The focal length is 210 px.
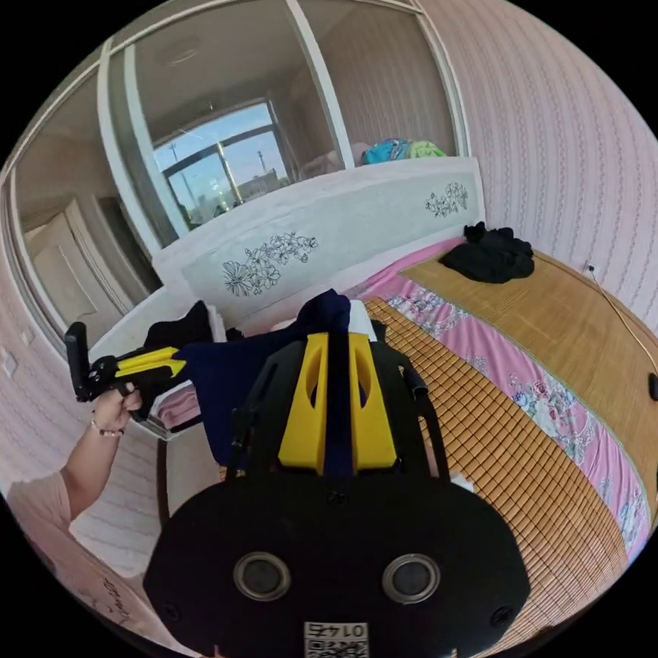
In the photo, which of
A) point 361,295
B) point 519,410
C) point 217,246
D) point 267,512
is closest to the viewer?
point 267,512

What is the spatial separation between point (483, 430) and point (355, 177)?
39.31 inches

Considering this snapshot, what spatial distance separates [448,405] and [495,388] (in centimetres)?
15.2

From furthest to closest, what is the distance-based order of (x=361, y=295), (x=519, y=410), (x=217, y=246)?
(x=361, y=295), (x=217, y=246), (x=519, y=410)

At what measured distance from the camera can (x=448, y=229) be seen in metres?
1.006

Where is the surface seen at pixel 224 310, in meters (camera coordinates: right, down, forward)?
(-0.424, -0.078, 0.786)

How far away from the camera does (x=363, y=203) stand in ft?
2.639

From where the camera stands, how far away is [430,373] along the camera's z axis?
1.783ft

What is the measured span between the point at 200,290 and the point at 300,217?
48.1cm

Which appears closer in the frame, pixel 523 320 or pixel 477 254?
pixel 523 320

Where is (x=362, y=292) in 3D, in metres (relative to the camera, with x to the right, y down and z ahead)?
(0.146, -0.161, 0.912)

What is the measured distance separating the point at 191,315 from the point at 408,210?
1.004 metres

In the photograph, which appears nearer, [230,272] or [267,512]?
[267,512]

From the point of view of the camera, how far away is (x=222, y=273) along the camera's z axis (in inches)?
28.59

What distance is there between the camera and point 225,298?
0.768 metres

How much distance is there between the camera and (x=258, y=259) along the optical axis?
0.760 meters

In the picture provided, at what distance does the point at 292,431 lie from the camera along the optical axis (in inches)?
2.61

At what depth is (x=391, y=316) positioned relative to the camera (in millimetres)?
758

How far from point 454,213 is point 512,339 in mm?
852

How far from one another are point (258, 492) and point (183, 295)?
87.2 cm

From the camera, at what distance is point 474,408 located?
42.8 centimetres

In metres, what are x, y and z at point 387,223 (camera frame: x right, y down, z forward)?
(0.267, -0.496, 0.879)

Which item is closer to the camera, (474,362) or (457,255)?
(474,362)
